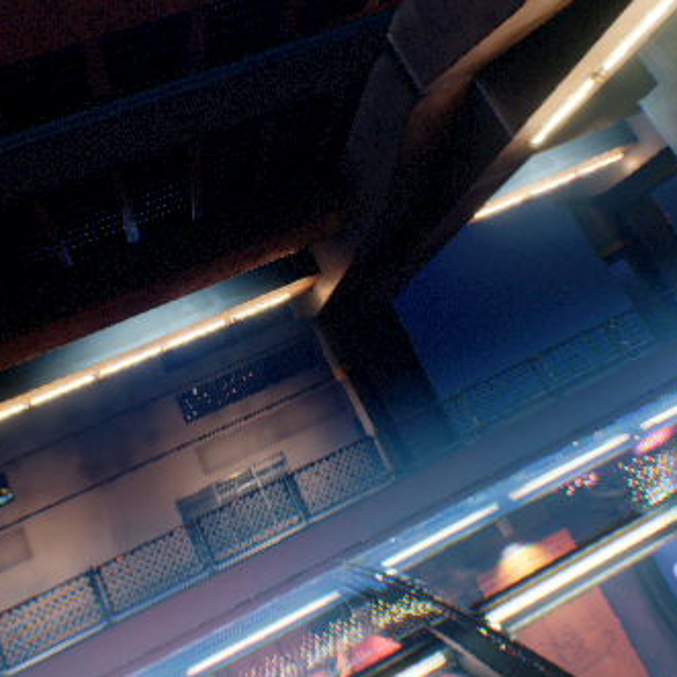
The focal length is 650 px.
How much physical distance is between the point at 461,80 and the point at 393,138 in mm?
1813

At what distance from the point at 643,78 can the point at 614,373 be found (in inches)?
357

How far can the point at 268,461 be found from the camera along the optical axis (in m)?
36.6

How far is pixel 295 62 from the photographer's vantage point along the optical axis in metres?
14.1

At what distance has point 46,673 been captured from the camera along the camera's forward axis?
13.9m

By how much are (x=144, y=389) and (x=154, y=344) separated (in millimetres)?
15516

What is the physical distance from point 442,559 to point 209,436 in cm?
2184

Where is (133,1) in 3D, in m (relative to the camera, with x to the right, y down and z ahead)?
(-2.30, -3.78, 6.75)

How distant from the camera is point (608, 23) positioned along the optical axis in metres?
10.3

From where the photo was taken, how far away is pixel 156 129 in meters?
12.9

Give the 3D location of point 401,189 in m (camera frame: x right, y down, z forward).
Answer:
(1.41, -3.65, 15.84)

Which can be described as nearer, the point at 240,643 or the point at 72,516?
the point at 240,643

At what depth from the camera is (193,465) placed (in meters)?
35.4

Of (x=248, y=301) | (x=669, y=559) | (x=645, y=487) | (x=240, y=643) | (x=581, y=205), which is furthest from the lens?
(x=581, y=205)

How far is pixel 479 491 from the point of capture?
1281 cm

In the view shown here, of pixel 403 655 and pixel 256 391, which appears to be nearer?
pixel 403 655

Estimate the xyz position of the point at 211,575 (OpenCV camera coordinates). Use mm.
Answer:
(-2997, 5313, 15125)

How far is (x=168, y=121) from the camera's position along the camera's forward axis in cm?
1304

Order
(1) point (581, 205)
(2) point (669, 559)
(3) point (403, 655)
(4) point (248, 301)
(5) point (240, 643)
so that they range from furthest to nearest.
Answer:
(1) point (581, 205) → (4) point (248, 301) → (2) point (669, 559) → (5) point (240, 643) → (3) point (403, 655)

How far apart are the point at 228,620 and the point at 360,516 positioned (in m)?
5.58

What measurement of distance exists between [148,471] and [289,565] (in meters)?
21.4

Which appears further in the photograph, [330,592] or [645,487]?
[645,487]

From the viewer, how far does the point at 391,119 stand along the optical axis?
1413cm
